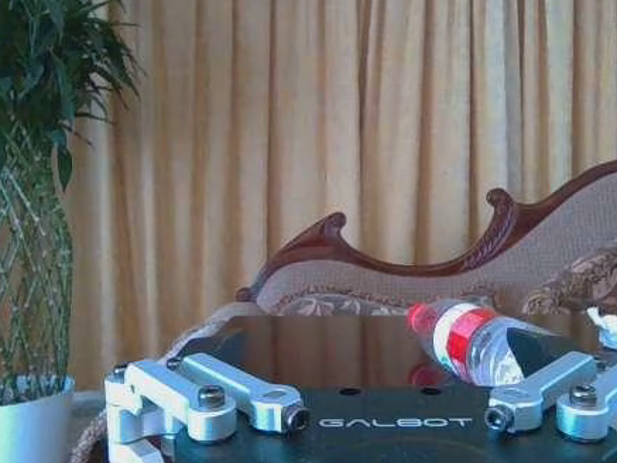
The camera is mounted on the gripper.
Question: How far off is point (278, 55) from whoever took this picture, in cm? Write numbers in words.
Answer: two hundred thirty-six centimetres

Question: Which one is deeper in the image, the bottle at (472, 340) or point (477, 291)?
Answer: point (477, 291)

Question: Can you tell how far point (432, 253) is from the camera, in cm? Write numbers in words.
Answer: two hundred thirty-six centimetres

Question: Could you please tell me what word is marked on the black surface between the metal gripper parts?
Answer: The word "GALBOT" is marked there in light-coloured letters.

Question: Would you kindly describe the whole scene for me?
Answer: Silvery gripper parts on a black base fill the bottom of the view, and a clear plastic bottle with a red cap lies on a dark, glossy surface just beyond them. Behind it is a sofa with a carved wooden frame in front of long beige curtains. A leafy plant with woven stems stands in a white pot on the left.

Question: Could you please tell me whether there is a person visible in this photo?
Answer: No, there is no person visible in the photo.

